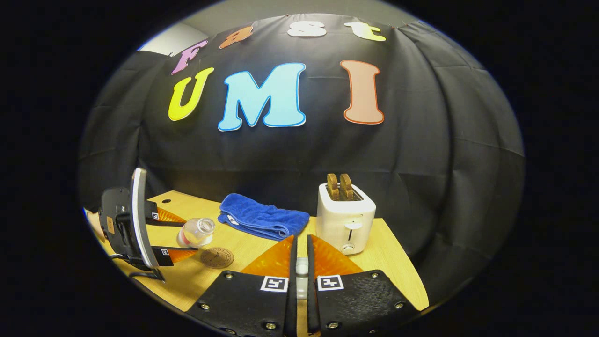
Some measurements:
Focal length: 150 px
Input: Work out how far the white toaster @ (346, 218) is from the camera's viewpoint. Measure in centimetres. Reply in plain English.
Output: Relative to the camera, the white toaster @ (346, 218) sits at a depth of 29.0 centimetres.
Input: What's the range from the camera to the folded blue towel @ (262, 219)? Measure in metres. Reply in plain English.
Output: The folded blue towel @ (262, 219) sits 0.474 metres from the camera.
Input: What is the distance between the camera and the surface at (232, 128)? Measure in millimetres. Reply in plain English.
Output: The surface at (232, 128) appears at a camera distance of 515 millimetres.
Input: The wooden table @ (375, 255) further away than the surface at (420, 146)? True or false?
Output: False
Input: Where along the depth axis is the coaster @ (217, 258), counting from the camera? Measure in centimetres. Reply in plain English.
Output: The camera sees the coaster @ (217, 258) at a depth of 27.7 centimetres.
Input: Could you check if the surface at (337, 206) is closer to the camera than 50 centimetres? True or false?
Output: True
